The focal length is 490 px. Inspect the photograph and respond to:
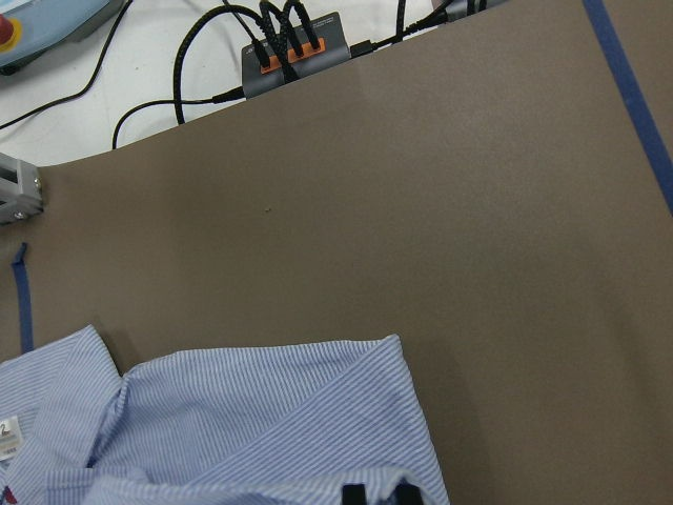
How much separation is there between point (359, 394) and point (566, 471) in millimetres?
107

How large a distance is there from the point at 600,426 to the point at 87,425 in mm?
286

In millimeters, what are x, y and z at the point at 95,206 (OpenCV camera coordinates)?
(-167, -30, 335)

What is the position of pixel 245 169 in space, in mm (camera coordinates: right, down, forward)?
(-59, -52, 313)

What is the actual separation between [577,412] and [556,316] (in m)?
0.048

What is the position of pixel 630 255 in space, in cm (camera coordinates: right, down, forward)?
(15.0, 0.2, 24.9)

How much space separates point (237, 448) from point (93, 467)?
96 mm

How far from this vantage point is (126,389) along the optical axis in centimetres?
29.6

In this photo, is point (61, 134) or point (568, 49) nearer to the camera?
point (568, 49)

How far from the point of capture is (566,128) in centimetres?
27.0

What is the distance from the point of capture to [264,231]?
0.988 ft

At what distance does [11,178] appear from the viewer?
321mm

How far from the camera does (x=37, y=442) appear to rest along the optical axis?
1.008 feet

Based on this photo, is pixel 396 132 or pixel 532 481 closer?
pixel 532 481

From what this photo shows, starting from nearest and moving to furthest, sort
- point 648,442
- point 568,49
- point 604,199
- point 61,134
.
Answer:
point 648,442, point 604,199, point 568,49, point 61,134

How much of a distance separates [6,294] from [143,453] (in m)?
0.155

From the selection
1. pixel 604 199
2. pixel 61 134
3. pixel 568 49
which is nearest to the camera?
pixel 604 199

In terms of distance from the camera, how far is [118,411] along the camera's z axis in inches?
11.55

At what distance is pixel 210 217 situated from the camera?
31.2cm

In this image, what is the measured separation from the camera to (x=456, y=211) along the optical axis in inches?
10.84

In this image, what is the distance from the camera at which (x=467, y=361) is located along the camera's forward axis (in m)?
0.257

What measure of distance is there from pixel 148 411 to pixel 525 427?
21.4 cm

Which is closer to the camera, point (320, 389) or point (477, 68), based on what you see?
point (320, 389)
